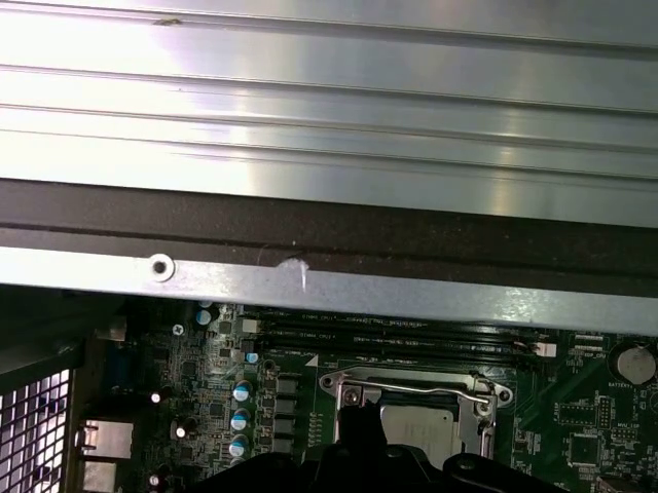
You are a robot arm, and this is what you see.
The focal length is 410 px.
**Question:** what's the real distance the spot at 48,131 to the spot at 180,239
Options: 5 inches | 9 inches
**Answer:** 9 inches

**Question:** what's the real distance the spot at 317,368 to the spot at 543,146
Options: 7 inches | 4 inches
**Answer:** 7 inches

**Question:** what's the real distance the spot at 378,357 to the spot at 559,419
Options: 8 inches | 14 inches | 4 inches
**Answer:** 4 inches

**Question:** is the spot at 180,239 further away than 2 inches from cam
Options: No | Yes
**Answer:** Yes

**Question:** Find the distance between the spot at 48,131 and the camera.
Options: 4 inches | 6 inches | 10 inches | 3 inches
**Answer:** 10 inches

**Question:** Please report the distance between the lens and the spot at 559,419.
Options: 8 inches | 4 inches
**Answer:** 8 inches

